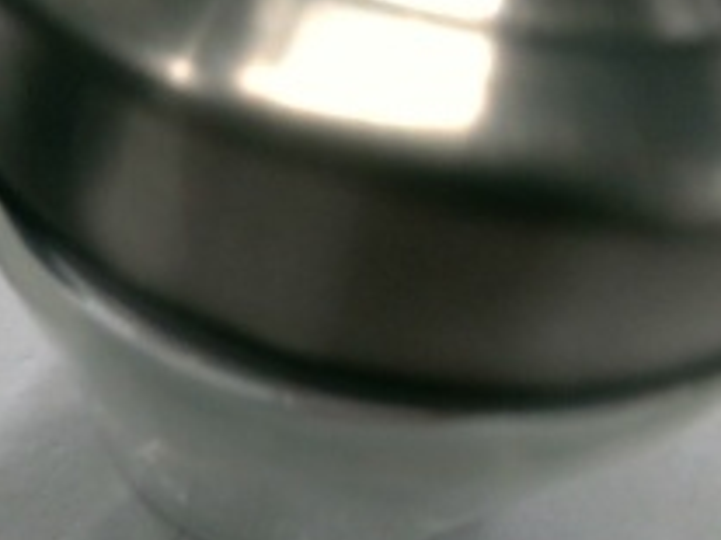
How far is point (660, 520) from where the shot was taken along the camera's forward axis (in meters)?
0.132

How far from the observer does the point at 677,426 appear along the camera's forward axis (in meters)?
0.140

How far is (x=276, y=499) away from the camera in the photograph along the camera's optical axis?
12.2 cm

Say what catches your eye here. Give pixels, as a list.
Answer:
- jar (343, 409)

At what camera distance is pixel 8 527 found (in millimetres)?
114

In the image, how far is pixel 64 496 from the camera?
0.117 m

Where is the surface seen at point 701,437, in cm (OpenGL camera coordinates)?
(5.8, -2.8, -14.0)

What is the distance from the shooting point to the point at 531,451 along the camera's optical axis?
13.2 cm

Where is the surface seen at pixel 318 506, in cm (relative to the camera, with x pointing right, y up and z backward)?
(-0.7, -3.8, -12.4)

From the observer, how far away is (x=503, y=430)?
11.5cm

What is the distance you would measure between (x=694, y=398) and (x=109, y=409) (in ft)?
0.326

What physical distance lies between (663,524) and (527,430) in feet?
0.105

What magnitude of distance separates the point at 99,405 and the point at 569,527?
0.078m

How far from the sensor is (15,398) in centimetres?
12.2

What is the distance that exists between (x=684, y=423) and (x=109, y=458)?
3.86 inches
